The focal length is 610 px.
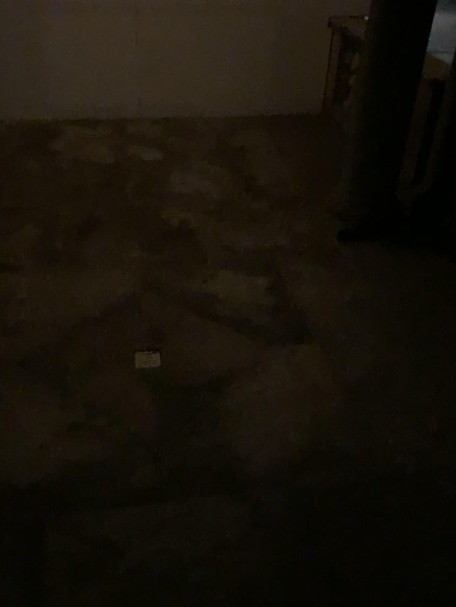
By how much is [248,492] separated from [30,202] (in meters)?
3.33

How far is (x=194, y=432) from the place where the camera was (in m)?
2.92

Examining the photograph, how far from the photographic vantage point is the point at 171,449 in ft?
9.27

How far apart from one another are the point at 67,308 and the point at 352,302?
1.80 metres

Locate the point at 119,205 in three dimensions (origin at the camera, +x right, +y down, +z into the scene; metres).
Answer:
(-0.89, -0.81, 5.00)

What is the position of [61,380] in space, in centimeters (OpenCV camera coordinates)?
(-88, 41, 318)

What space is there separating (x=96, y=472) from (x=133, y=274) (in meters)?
1.73

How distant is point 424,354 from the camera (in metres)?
3.50

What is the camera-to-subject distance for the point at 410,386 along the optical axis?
3275 mm

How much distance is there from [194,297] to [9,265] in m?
1.30

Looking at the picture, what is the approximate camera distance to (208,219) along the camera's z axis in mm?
4847

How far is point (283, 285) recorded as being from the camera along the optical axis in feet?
13.4

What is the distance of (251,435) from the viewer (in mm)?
2923

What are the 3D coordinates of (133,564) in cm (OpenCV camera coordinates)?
(-36, 101, 231)

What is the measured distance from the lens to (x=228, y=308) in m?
3.83

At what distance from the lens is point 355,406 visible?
3133 mm

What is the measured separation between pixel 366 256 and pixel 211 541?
265 cm

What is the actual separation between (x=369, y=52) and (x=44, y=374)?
2.88 meters
